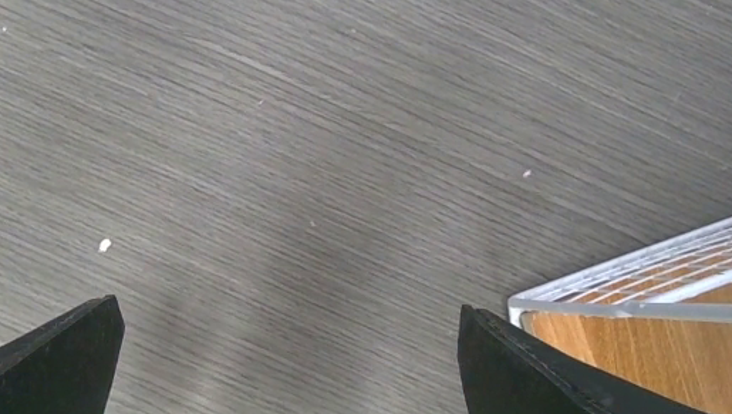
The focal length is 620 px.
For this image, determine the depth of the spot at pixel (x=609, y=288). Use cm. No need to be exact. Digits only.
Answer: 25
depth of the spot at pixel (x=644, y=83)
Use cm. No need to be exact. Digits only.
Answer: 28
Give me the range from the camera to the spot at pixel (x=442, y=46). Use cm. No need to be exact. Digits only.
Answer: 27
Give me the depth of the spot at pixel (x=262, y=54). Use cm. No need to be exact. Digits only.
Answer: 25
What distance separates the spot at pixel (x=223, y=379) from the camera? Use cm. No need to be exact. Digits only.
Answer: 23
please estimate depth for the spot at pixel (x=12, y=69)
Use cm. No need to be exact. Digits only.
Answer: 23
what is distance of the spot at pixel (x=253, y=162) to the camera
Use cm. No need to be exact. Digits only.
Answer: 25
